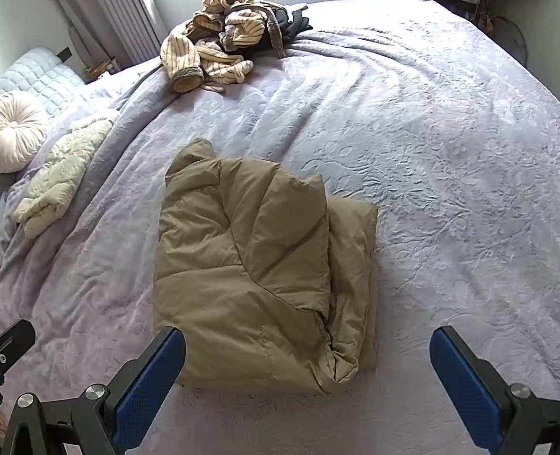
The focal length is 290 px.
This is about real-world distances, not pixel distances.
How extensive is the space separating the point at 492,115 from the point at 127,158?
907mm

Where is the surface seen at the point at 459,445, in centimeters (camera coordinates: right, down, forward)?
(18.6, 23.1, 19.6)

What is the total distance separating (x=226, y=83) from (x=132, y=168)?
1.195ft

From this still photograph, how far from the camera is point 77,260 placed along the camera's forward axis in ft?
1.795

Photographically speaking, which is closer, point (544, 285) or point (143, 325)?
point (544, 285)

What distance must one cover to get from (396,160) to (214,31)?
870 mm

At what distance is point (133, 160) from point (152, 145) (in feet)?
0.209

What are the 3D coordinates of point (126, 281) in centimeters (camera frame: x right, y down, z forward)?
(-28.8, 9.6, 47.9)

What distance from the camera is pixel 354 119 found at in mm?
534

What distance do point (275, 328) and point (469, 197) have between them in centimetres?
33.0

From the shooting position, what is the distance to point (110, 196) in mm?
629

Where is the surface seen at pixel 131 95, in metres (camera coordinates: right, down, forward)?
(-0.575, -0.505, 0.917)

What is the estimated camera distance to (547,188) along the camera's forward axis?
348 millimetres

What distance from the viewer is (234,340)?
9.64 inches

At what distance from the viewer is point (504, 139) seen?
432 millimetres

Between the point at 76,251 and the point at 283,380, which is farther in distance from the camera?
the point at 76,251

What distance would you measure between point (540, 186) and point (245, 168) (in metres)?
0.499

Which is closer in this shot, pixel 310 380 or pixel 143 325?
pixel 310 380

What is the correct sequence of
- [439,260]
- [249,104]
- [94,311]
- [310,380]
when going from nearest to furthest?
[310,380]
[439,260]
[94,311]
[249,104]

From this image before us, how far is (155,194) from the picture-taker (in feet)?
1.921

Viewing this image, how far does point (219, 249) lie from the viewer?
296mm

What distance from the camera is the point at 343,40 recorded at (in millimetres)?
776

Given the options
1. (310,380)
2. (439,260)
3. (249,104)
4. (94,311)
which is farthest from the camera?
(249,104)
